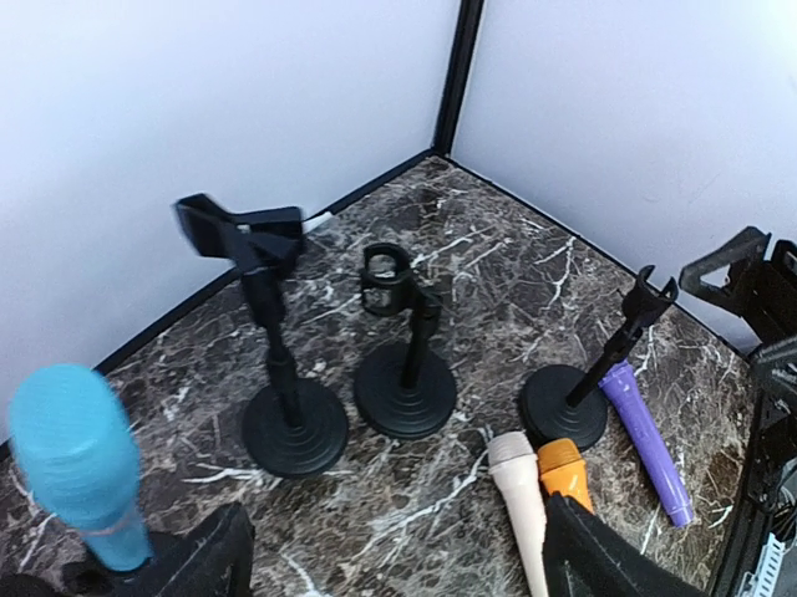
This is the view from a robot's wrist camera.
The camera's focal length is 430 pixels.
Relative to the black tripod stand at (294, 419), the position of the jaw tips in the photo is lower.
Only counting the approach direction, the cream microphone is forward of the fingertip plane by 22 centimetres.
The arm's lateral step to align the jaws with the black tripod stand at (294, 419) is 9 centimetres left.
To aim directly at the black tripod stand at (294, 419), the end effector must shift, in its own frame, down.
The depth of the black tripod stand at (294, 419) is 38 centimetres.
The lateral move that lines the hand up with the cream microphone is 12 centimetres right.
